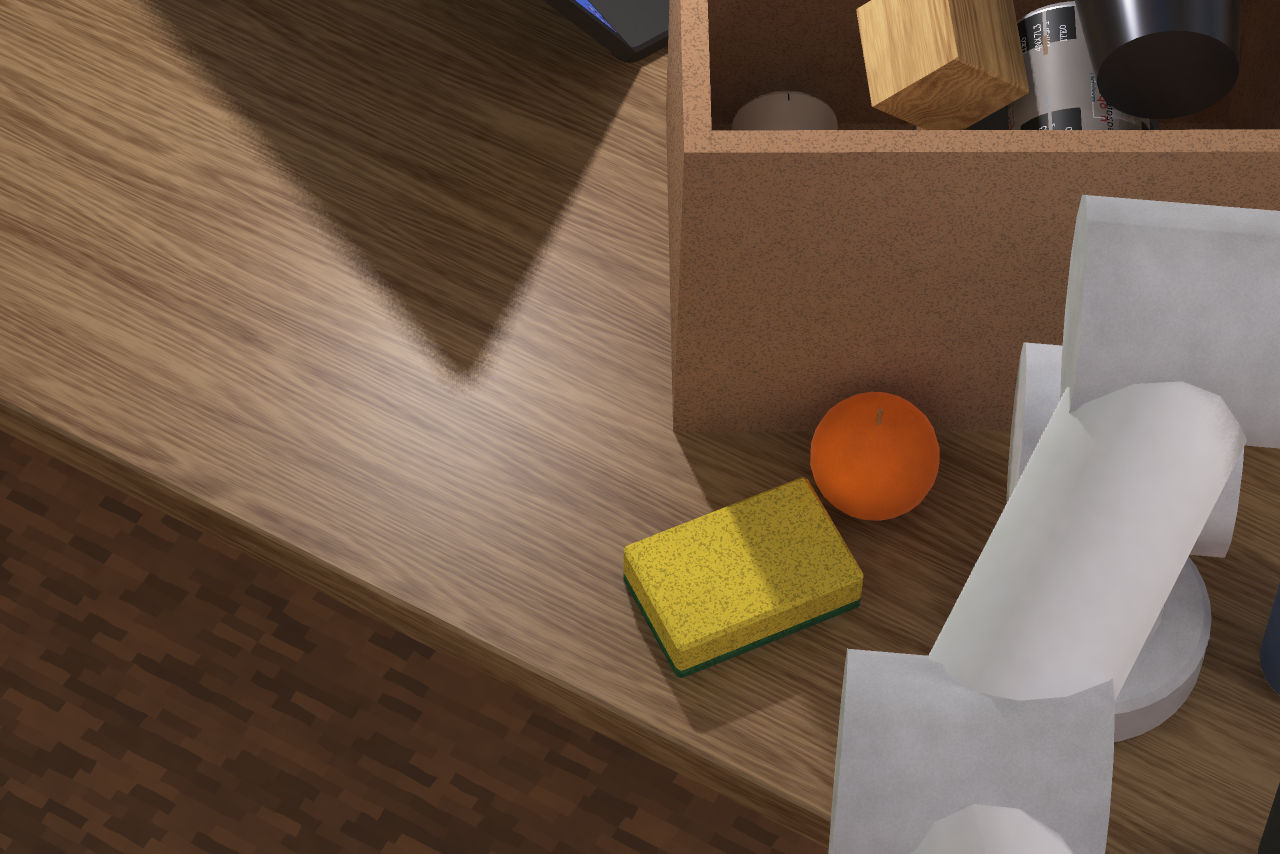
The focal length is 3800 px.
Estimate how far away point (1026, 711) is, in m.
1.32
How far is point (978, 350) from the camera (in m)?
1.79
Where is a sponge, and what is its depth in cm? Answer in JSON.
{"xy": [742, 577], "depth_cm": 176.9}
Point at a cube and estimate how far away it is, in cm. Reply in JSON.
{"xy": [942, 59], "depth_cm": 174.7}
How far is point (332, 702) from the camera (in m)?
2.48
